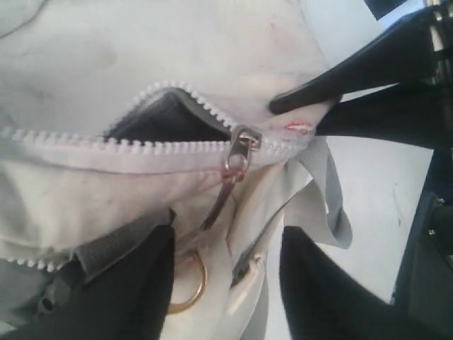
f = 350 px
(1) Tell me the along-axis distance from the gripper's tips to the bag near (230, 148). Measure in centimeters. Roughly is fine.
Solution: 2
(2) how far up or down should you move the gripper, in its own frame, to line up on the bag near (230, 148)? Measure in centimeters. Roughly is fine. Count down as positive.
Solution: -3
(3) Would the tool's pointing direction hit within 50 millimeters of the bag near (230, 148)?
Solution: yes
